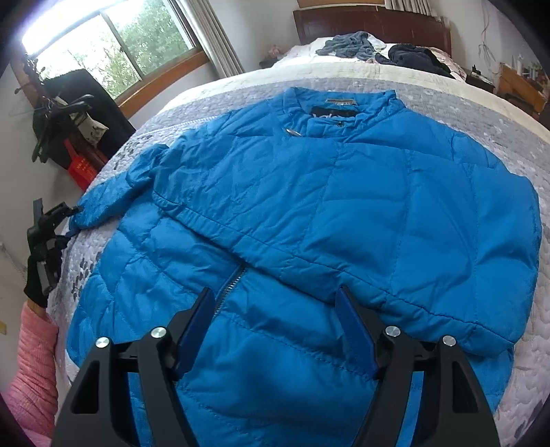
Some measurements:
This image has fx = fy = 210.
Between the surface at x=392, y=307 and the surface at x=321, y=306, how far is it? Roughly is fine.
The distance separating the surface at x=321, y=306 and the surface at x=392, y=307 is roughly 4 centimetres.

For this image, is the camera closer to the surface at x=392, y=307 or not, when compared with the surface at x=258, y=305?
Yep.

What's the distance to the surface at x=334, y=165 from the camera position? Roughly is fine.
The surface at x=334, y=165 has a depth from the camera of 17 centimetres.

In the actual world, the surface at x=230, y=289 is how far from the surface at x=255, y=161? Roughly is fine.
Measured in 3D, the distance from the surface at x=230, y=289 to the surface at x=255, y=161 is 13 centimetres.

